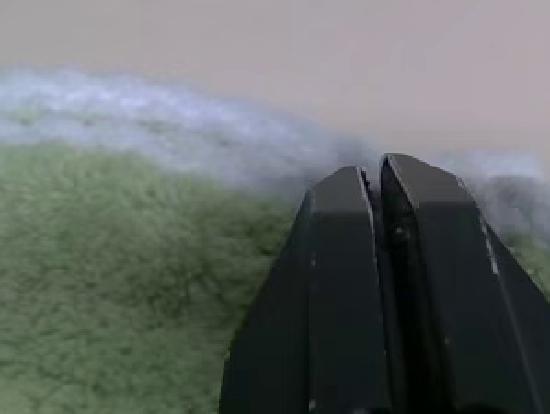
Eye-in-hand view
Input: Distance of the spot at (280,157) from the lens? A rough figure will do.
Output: Approximately 4 in.
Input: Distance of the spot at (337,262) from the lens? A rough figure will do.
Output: Approximately 3 in.
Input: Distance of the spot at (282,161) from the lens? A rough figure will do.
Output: Approximately 4 in.
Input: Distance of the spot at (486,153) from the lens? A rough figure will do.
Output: Approximately 4 in.
